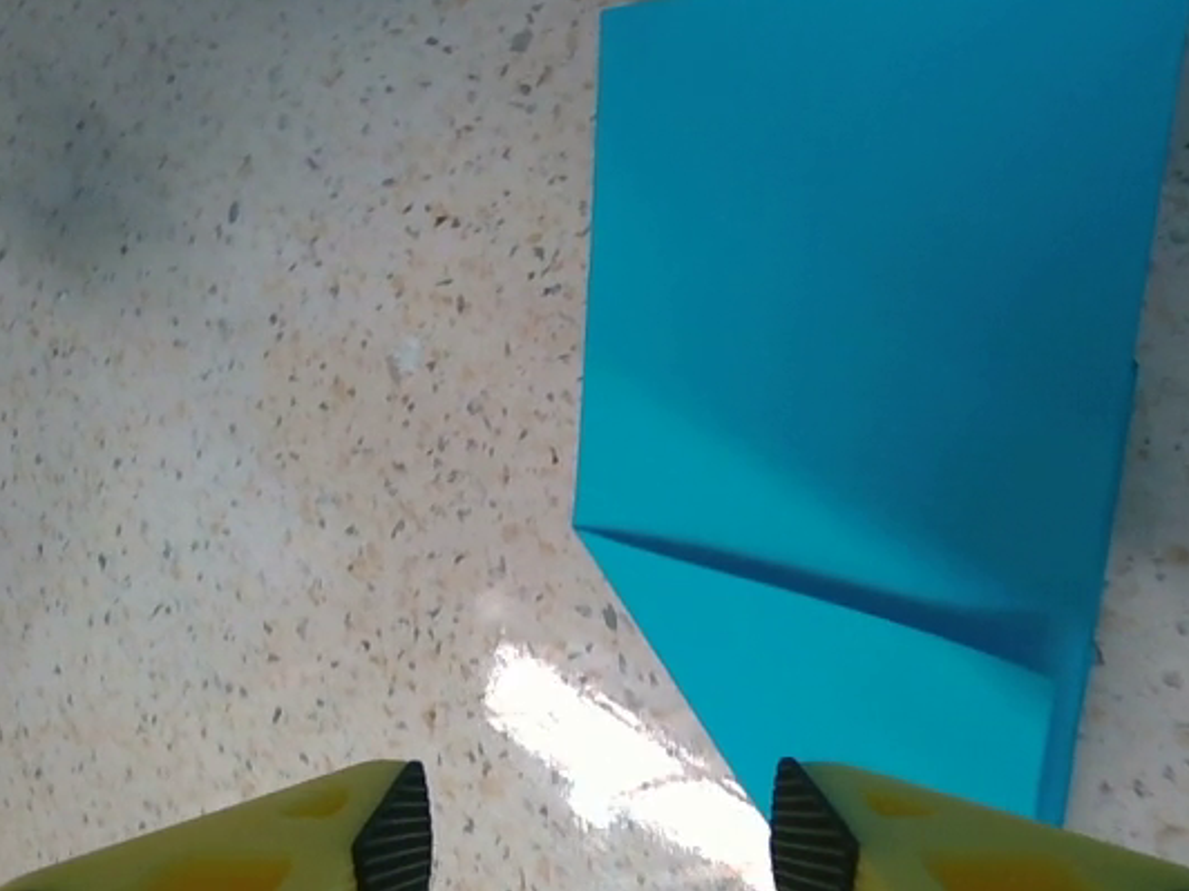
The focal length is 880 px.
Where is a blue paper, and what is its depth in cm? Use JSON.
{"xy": [881, 168], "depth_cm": 14.2}
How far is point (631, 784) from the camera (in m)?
0.176
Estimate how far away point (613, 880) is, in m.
0.179
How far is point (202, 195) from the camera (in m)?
0.219
